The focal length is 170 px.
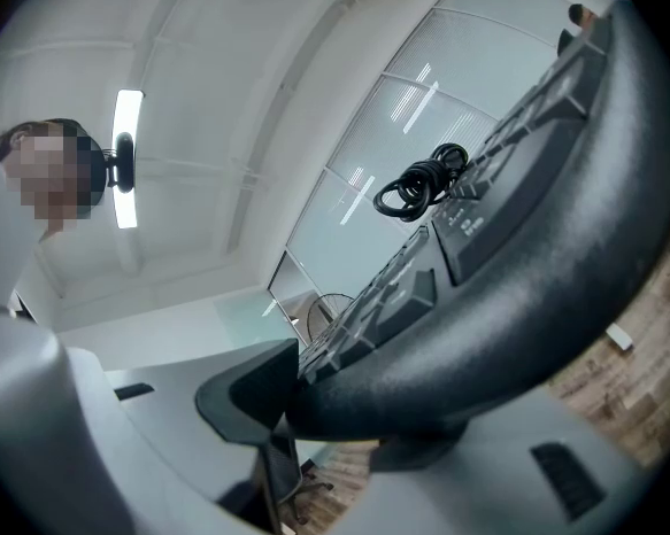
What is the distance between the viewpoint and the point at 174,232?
6.028ft

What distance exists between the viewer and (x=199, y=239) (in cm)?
220.6

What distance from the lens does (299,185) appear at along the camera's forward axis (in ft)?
5.714

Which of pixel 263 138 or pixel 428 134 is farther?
pixel 263 138

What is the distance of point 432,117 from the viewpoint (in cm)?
90.9

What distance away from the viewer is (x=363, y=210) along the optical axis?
4.612ft

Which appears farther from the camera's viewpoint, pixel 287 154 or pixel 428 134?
pixel 287 154

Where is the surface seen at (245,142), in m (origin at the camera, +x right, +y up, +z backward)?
(-1.065, 1.482, -1.656)

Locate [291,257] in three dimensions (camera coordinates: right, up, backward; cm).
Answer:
(-52.2, 11.6, -204.7)

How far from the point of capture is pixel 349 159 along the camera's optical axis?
1381 millimetres

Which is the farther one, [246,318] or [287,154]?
[246,318]

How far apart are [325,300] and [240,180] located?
1.893m

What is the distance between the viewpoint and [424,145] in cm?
100.6

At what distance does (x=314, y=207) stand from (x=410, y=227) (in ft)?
3.187

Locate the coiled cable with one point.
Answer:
[423, 180]

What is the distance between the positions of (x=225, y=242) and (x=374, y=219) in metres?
2.384

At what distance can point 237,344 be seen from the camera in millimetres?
1803

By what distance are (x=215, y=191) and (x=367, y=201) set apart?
1.934 m
